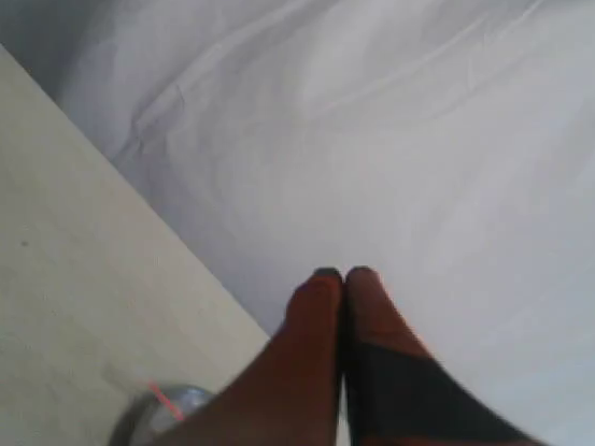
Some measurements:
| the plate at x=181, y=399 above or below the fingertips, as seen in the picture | below |
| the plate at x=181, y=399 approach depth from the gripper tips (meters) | 0.29 |
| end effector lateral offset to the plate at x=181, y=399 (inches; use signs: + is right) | -6 |
